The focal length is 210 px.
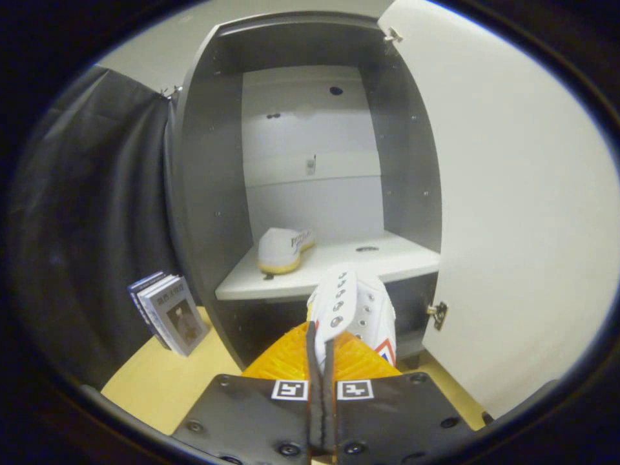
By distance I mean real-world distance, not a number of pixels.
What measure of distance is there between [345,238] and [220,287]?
30.9cm

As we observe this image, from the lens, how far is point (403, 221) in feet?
1.373

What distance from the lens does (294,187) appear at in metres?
0.500

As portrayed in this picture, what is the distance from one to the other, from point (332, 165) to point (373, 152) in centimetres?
11.9

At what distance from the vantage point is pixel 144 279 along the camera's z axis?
16.75 inches

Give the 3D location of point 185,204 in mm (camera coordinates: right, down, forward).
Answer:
(-141, -37, 208)

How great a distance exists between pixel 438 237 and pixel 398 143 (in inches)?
9.39

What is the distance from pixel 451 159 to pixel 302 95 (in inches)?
17.45

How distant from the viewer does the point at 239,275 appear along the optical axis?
29.9 cm

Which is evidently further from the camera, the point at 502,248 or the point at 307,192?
the point at 307,192

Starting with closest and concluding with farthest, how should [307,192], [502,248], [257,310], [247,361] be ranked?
1. [502,248]
2. [247,361]
3. [257,310]
4. [307,192]

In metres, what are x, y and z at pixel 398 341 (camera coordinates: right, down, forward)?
(0.162, 0.232, 0.320)

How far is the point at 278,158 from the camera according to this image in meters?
0.485

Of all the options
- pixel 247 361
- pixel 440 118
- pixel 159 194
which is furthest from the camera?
pixel 159 194

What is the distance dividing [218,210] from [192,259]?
11.9 cm

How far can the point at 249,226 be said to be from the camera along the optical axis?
493 millimetres

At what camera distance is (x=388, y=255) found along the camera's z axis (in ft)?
1.079

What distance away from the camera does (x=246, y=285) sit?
260mm

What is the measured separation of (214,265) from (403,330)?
370mm

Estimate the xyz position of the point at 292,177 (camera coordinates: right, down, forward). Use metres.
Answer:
(-0.042, -0.151, 0.496)

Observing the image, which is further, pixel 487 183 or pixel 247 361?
pixel 247 361

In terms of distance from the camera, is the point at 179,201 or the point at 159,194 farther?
the point at 159,194

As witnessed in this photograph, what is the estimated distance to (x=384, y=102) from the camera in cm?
37.2
